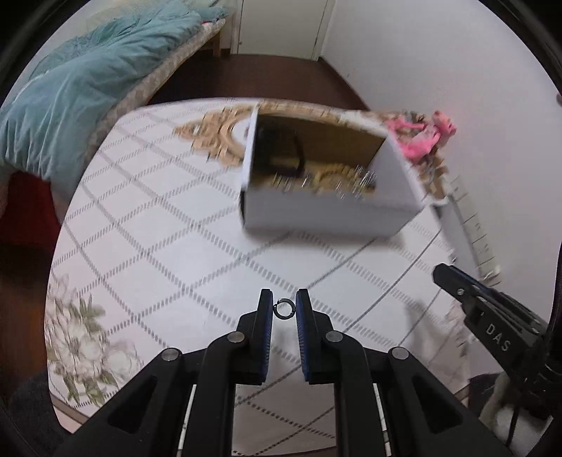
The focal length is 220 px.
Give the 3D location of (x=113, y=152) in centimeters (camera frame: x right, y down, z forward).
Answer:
(-26.8, -13.7, 24.4)

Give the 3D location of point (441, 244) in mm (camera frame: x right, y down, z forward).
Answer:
(242, 9, 263)

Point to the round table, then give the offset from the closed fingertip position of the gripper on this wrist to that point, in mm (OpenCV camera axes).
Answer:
(158,246), offset (-129, -27, 67)

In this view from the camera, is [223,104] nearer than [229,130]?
No

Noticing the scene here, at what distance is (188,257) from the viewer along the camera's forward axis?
19.9 centimetres

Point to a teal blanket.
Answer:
(87, 88)

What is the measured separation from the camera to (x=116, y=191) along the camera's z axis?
0.22 metres

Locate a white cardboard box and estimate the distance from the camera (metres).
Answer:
(326,214), 0.198 metres

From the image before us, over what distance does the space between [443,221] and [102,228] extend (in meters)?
1.05

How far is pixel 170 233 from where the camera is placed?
206mm

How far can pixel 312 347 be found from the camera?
0.07m

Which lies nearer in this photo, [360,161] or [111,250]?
[111,250]

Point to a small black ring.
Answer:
(283,308)

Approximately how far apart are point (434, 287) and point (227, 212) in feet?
0.91

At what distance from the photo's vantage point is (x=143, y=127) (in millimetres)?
276

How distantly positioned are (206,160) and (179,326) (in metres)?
0.20

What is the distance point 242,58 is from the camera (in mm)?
1515

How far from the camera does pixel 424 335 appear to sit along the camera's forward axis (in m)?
0.20

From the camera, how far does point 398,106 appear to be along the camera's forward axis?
891 mm

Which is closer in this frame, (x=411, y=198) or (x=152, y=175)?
(x=411, y=198)

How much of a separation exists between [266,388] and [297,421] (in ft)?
0.15
